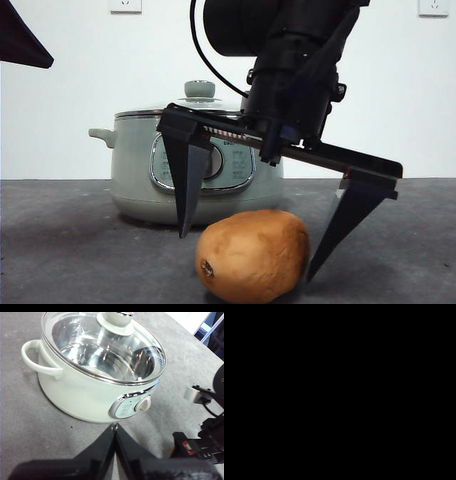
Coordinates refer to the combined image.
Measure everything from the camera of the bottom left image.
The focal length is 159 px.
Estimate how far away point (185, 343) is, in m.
0.798
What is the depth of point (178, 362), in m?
0.642
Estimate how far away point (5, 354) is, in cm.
37.5
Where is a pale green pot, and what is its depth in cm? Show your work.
Location: (80, 389)
Opposite edges: (29, 367), (165, 367)
Size in the image = 165 − 29 = 136 px
True size ≈ 22.9 cm
Depth = focal length × true size ÷ size in the image = 159 × 22.9 ÷ 136 = 26.8 cm
